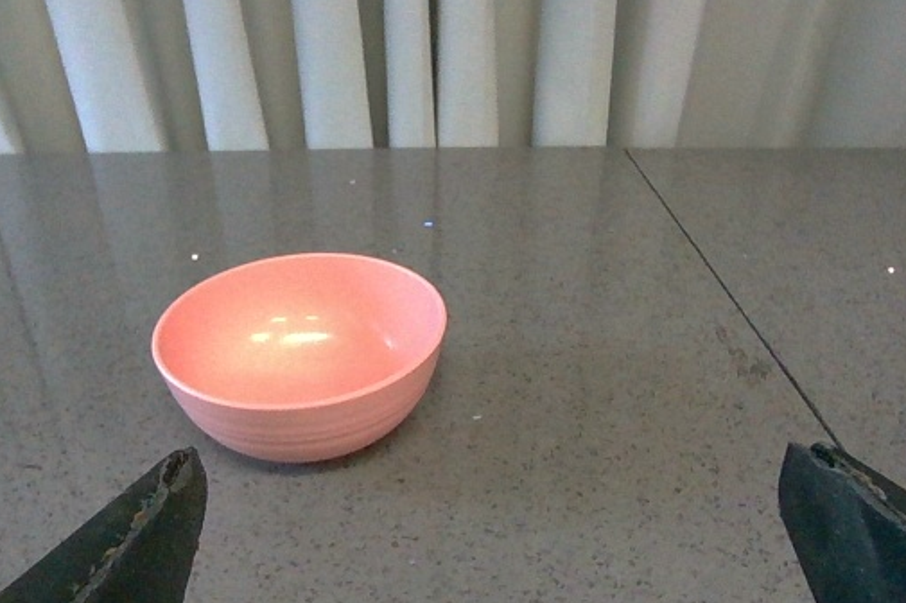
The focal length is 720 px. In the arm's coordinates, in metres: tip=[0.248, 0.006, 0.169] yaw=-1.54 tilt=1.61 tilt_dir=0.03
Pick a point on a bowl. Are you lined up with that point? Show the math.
Bowl: at (300, 350)
Spot straight below the gripper: below the picture
Error right in the picture: about -0.075 m
Error up in the picture: about 0.254 m
Picture right, in the arm's axes = (cos(yaw), sin(yaw)) = (cos(-1.54), sin(-1.54)) = (0.031, -1.000)
Picture up, in the arm's axes = (-sin(yaw), cos(yaw)) = (1.000, 0.031)
Move = error right * picture right + error up * picture up = -0.075 * (0.031, -1.000) + 0.254 * (1.000, 0.031) = (0.252, 0.083) m
New position = tip + move = (0.248, 0.006) + (0.252, 0.083) = (0.500, 0.089) m
Length of the move = sqrt(0.252^2 + 0.083^2) = 0.265 m
Lined up (within 0.02 m)? 0.265 >= 0.02, so no
